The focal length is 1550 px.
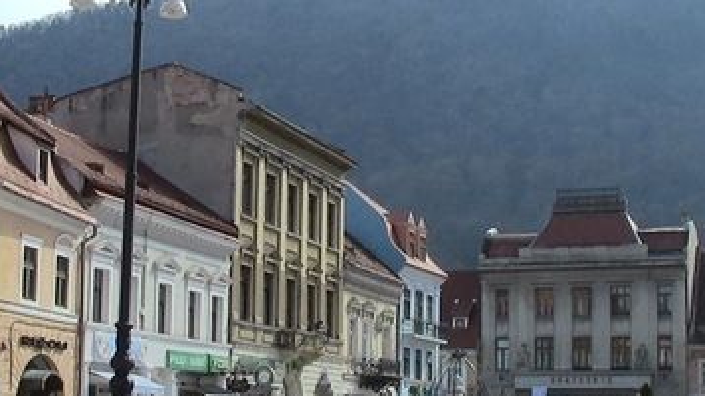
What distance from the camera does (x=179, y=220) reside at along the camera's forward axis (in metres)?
45.2

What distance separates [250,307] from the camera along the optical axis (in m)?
51.4

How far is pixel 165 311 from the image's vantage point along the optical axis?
149 feet

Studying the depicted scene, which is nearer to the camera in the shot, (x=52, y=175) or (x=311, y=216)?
(x=52, y=175)

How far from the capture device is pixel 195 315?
47.4 m

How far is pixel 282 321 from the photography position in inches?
2112

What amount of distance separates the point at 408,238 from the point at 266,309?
17863mm

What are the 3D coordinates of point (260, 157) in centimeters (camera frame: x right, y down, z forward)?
(-306, -135, 5139)

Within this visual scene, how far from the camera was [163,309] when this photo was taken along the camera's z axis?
45.2 metres

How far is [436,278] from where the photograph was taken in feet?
240

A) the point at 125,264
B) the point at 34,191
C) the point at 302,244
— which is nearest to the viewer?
the point at 125,264

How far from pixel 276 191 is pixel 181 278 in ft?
25.6

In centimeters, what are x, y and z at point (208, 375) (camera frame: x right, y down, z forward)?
(-441, 544, 4742)

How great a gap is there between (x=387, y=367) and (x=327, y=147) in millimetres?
10905

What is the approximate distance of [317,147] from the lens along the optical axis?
56048mm

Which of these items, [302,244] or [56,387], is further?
[302,244]

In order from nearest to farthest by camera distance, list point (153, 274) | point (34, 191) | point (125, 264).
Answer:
1. point (125, 264)
2. point (34, 191)
3. point (153, 274)

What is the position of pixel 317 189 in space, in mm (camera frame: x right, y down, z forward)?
(-1274, -326, 56840)

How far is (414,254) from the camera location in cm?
7046

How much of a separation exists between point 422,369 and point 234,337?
22560mm

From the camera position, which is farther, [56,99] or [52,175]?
[56,99]

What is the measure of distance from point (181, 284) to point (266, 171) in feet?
23.8

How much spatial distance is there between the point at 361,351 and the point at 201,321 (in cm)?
1502
